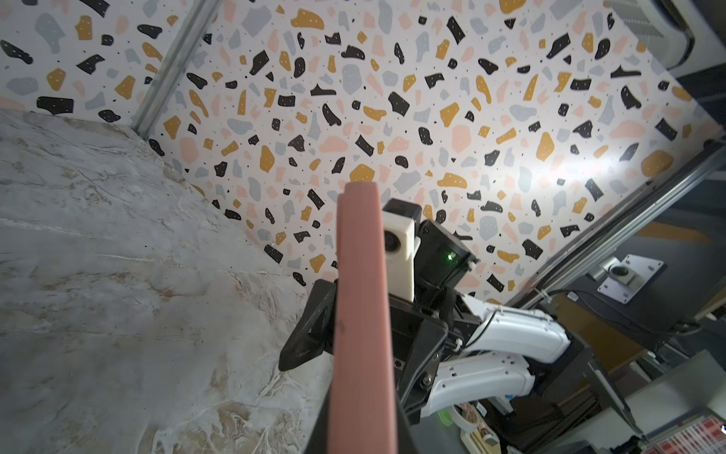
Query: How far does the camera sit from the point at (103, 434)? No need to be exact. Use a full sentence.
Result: From the lens, the point at (103, 434) is about 244 millimetres away.
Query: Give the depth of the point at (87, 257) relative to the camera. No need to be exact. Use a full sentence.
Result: As far as I can tell, the point at (87, 257) is 342 millimetres from the camera.
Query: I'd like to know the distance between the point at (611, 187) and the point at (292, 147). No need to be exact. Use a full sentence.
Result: The point at (611, 187) and the point at (292, 147) sit about 810 millimetres from each other.
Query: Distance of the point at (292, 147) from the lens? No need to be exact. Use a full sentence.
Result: From the viewpoint of this photo, the point at (292, 147) is 661 millimetres away.
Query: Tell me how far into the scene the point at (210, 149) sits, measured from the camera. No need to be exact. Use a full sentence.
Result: The point at (210, 149) lies at roughly 668 millimetres from the camera.
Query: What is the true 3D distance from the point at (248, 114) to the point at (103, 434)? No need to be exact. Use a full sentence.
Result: The straight-line distance between the point at (248, 114) and the point at (103, 434) is 618 millimetres.
